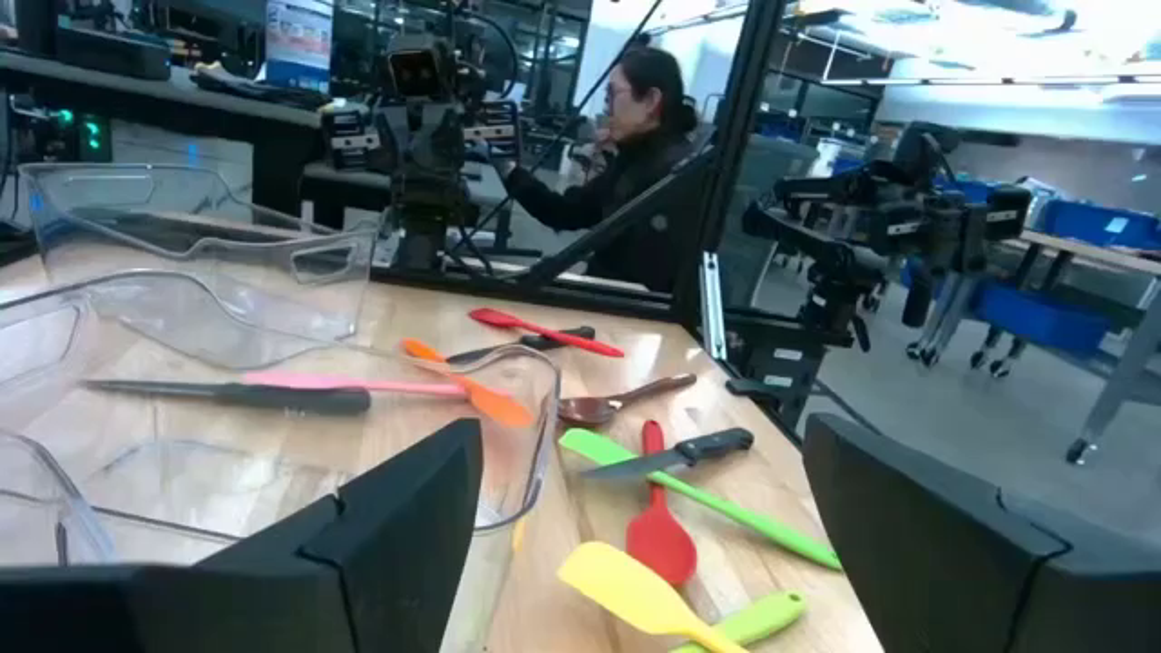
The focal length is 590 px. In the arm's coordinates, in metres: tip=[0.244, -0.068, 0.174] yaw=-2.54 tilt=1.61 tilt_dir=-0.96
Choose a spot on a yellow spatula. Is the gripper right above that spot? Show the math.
Yellow spatula: pixel (599, 570)
Where the gripper would land: below the image
Offset right in the image ~ 0.029 m
Offset up in the image ~ 0.148 m
Image right, in the arm's axes = (cos(yaw), sin(yaw)) = (cos(-2.54), sin(-2.54)) = (-0.824, -0.566)
Image up, in the arm's axes = (-sin(yaw), cos(yaw)) = (0.566, -0.824)
Move = offset right * image right + offset up * image up = 0.029 * (-0.824, -0.566) + 0.148 * (0.566, -0.824) = (0.060, -0.138) m
Goal = tip + move = (0.244, -0.068) + (0.060, -0.138) = (0.304, -0.206) m
Length of the move = sqrt(0.060**2 + (-0.138)**2) = 0.150 m
Lined up (within 0.02 m)? 0.150 >= 0.02, so no
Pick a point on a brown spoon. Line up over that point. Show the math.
Brown spoon: pixel (586, 410)
Where the gripper would land: below the image
Offset right in the image ~ 0.023 m
Offset up in the image ~ 0.346 m
Image right, in the arm's axes = (cos(yaw), sin(yaw)) = (cos(-2.54), sin(-2.54)) = (-0.824, -0.566)
Image up, in the arm's axes = (-sin(yaw), cos(yaw)) = (0.566, -0.824)
Move = offset right * image right + offset up * image up = 0.023 * (-0.824, -0.566) + 0.346 * (0.566, -0.824) = (0.177, -0.298) m
Goal = tip + move = (0.244, -0.068) + (0.177, -0.298) = (0.421, -0.366) m
Length of the move = sqrt(0.177**2 + (-0.298)**2) = 0.347 m
Lined up before the move (within 0.02 m)? 0.347 >= 0.02, so no
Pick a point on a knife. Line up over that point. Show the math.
Knife: pixel (708, 447)
Where the gripper would land: below the image
Offset right in the image ~ 0.118 m
Offset up in the image ~ 0.312 m
Image right, in the arm's axes = (cos(yaw), sin(yaw)) = (cos(-2.54), sin(-2.54)) = (-0.824, -0.566)
Image up, in the arm's axes = (-sin(yaw), cos(yaw)) = (0.566, -0.824)
Move = offset right * image right + offset up * image up = 0.118 * (-0.824, -0.566) + 0.312 * (0.566, -0.824) = (0.079, -0.324) m
Goal = tip + move = (0.244, -0.068) + (0.079, -0.324) = (0.323, -0.392) m
Length of the move = sqrt(0.079**2 + (-0.324)**2) = 0.333 m
Lined up before the move (within 0.02 m)? 0.333 >= 0.02, so no
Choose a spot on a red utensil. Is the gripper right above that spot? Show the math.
Red utensil: pixel (659, 543)
Where the gripper would land: below the image
Offset right in the image ~ 0.068 m
Offset up in the image ~ 0.195 m
Image right, in the arm's axes = (cos(yaw), sin(yaw)) = (cos(-2.54), sin(-2.54)) = (-0.824, -0.566)
Image up, in the arm's axes = (-sin(yaw), cos(yaw)) = (0.566, -0.824)
Move = offset right * image right + offset up * image up = 0.068 * (-0.824, -0.566) + 0.195 * (0.566, -0.824) = (0.054, -0.199) m
Goal = tip + move = (0.244, -0.068) + (0.054, -0.199) = (0.298, -0.267) m
Length of the move = sqrt(0.054**2 + (-0.199)**2) = 0.206 m
Lined up (within 0.02 m)? 0.206 >= 0.02, so no
